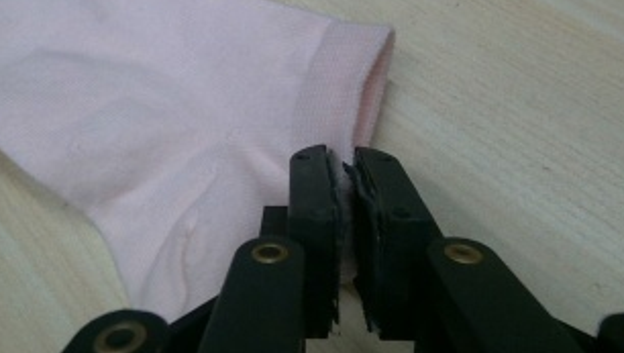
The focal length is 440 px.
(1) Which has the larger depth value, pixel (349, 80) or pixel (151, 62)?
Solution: pixel (151, 62)
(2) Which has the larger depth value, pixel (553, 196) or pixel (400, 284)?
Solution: pixel (553, 196)
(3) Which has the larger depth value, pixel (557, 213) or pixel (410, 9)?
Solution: pixel (410, 9)
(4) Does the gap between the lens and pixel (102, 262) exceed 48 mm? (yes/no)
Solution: yes
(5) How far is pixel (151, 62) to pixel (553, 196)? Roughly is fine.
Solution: approx. 109 mm
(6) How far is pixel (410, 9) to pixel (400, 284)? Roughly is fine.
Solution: approx. 87 mm
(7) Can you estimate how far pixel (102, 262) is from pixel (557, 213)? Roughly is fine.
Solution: approx. 114 mm
